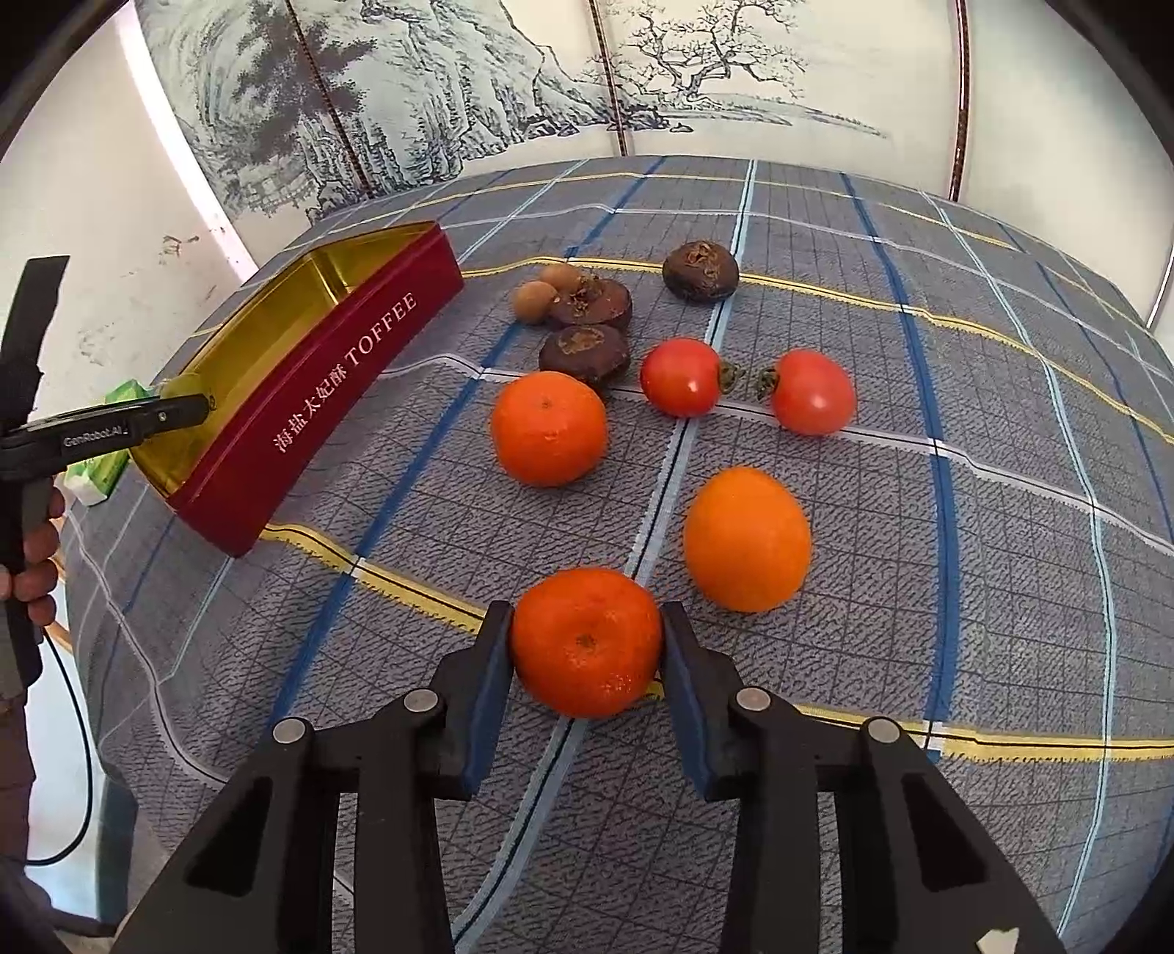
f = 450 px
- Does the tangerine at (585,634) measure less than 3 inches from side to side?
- Yep
